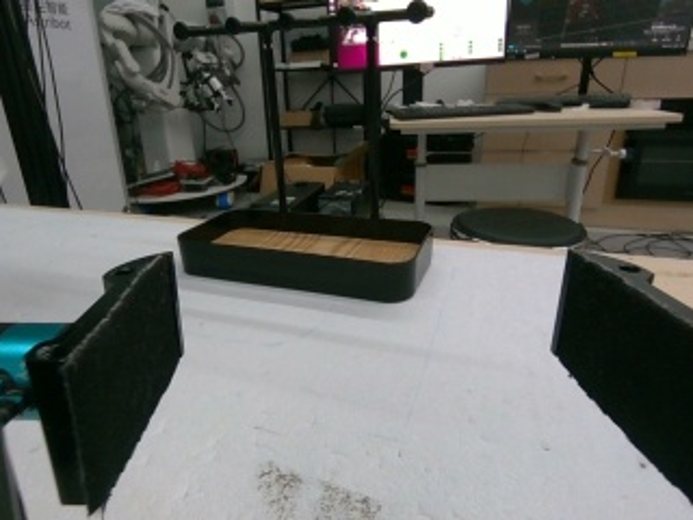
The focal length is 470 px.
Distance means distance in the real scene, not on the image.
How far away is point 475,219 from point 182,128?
2.388 meters

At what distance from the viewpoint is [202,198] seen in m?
2.911

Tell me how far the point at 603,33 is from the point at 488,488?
68.81 inches

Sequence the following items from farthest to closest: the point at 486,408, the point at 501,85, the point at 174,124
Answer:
the point at 174,124, the point at 501,85, the point at 486,408

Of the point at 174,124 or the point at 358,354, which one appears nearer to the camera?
the point at 358,354

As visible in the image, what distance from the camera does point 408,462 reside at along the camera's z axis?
195 mm

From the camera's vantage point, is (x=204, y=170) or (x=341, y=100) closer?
(x=204, y=170)

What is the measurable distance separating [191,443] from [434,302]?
0.183 meters

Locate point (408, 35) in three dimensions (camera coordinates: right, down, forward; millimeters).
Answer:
(211, -776, 1638)

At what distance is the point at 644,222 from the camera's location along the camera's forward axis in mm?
2345

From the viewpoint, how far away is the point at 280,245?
413mm

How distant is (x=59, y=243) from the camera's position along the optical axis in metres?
0.467

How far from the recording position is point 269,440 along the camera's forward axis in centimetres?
20.7

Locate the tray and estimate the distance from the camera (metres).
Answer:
(304,265), 0.341 metres

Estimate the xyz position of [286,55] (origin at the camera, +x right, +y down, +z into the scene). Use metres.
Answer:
(-0.380, -1.296, 2.952)

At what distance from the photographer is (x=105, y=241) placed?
46.7 cm

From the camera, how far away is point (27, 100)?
1.265 metres

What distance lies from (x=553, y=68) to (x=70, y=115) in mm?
2230
